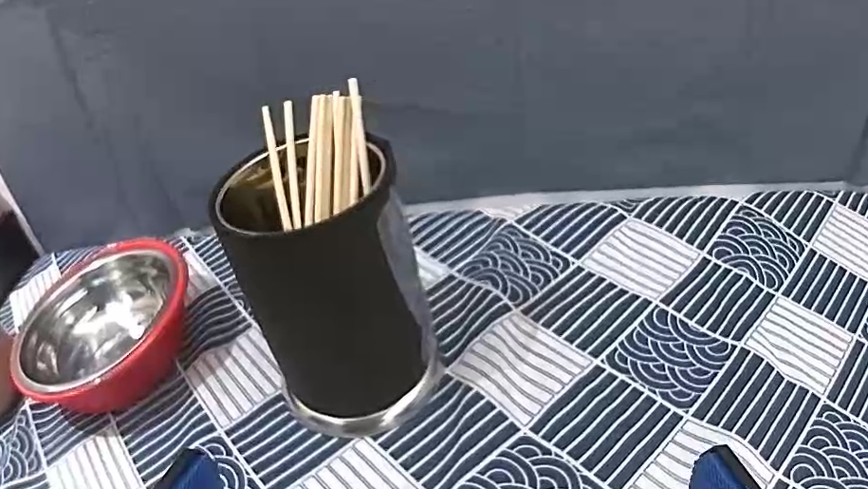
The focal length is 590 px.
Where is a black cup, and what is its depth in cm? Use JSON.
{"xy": [336, 298], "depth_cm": 30.7}
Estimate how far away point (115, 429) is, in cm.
40.2
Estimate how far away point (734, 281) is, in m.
0.43
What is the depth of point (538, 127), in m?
0.48
